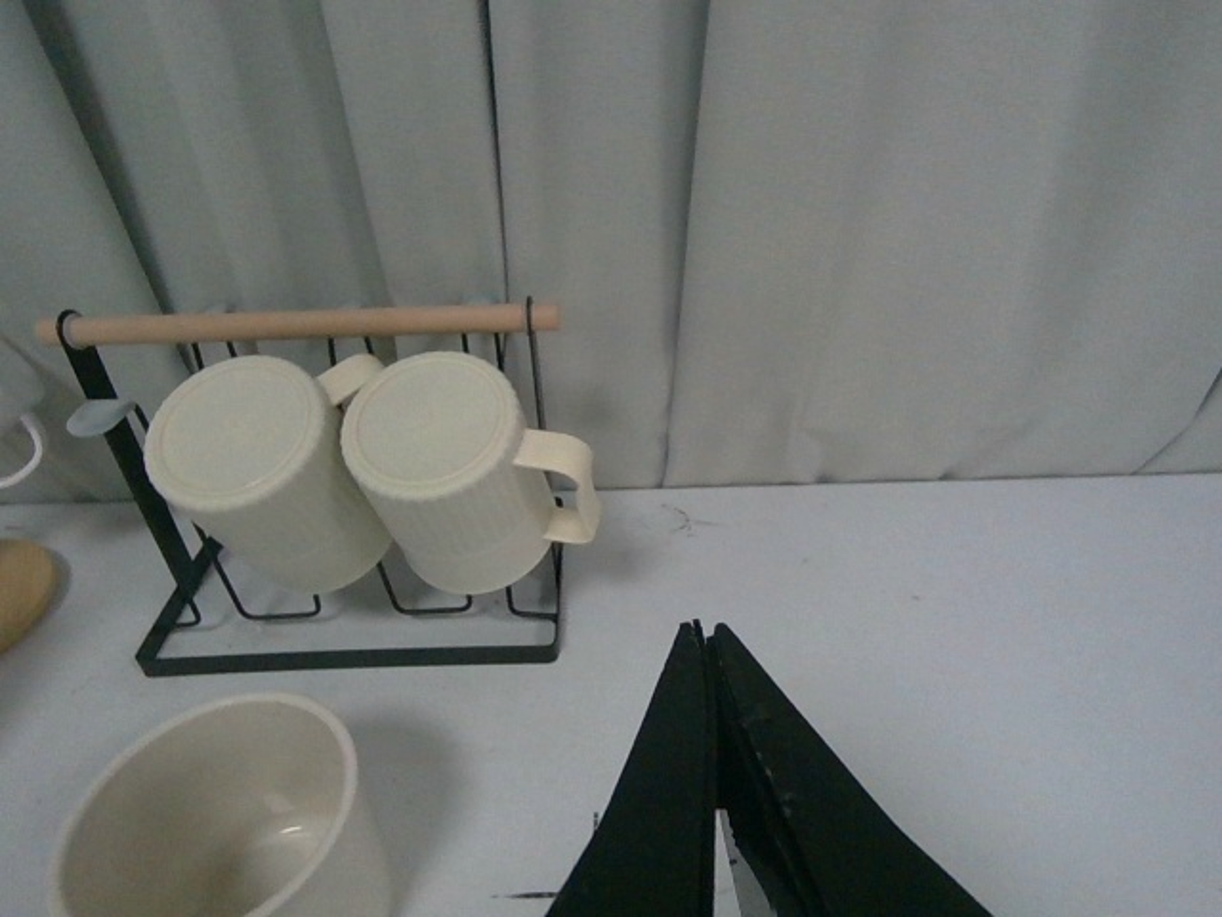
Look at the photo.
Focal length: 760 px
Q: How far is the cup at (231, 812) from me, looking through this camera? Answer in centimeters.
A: 30.2 cm
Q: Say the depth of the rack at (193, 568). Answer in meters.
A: 0.444 m
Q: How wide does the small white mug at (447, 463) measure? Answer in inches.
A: 2.8 in
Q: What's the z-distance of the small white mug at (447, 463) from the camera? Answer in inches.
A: 11.8 in
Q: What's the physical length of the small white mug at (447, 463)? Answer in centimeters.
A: 11.4 cm
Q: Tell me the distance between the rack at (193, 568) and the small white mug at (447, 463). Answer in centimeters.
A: 23.8 cm
